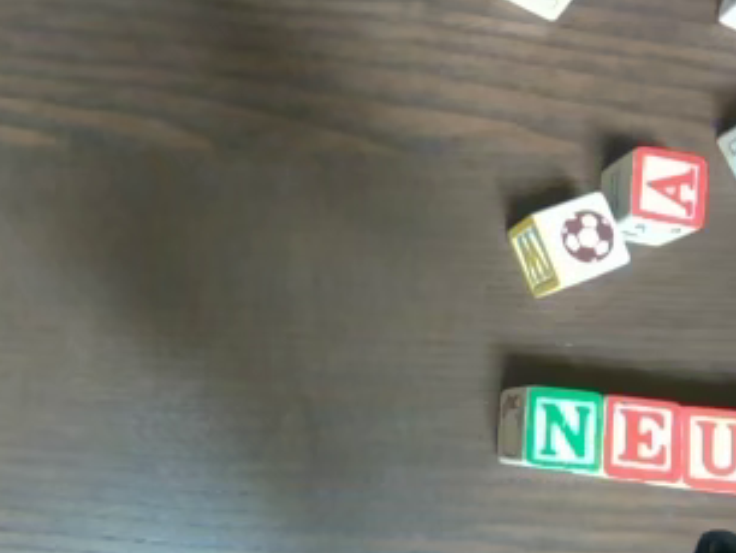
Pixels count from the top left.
1. need width of the red-faced cube at (x=657, y=179)
1. 0.8 centimetres
2. 1.4 centimetres
3. 3.7 centimetres
4. 2.2 centimetres
3.
2. Need depth of the red-faced cube at (x=657, y=179) from the camera.
1. 43.3 centimetres
2. 30.6 centimetres
2.
